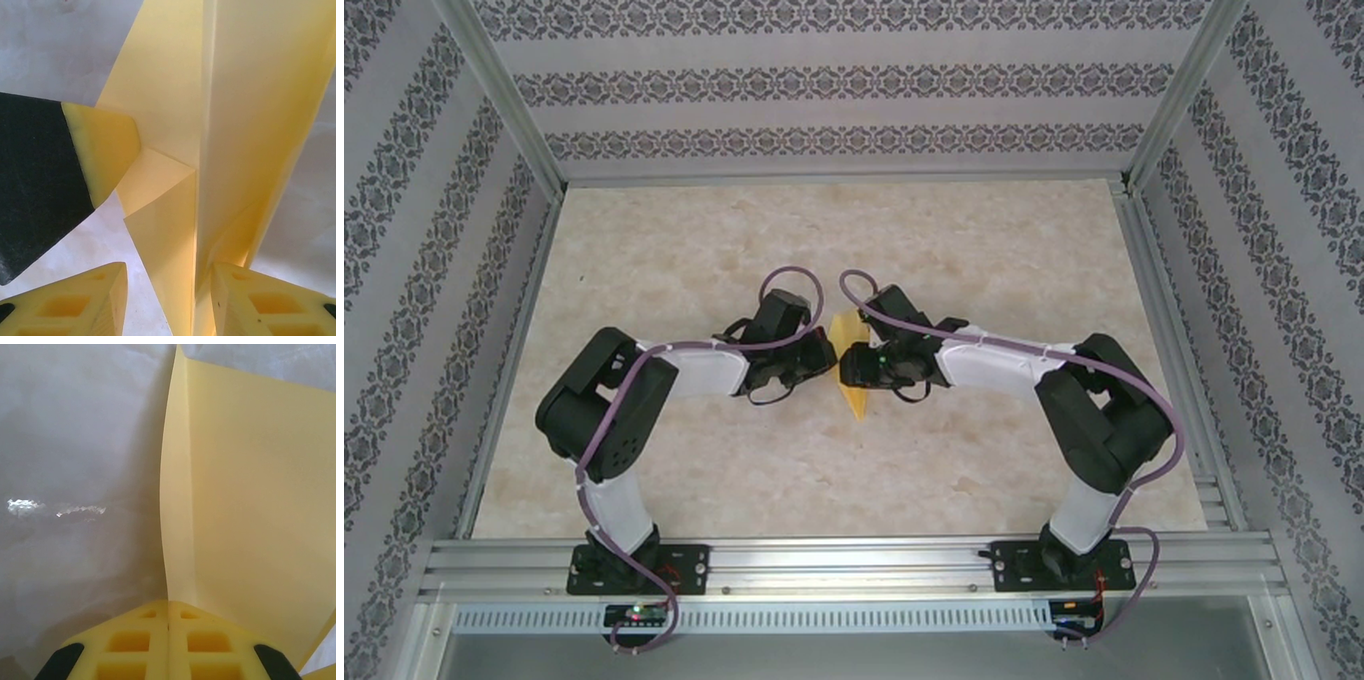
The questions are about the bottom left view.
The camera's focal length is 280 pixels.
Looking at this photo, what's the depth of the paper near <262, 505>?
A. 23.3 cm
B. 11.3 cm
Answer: B
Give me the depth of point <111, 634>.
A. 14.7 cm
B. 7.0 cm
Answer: B
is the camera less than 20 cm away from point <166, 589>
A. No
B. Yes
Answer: B
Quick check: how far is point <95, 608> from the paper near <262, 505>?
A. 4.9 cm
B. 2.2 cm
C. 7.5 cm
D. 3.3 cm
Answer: C
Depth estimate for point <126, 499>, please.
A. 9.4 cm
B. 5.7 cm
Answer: A
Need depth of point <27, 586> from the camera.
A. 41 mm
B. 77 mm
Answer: B
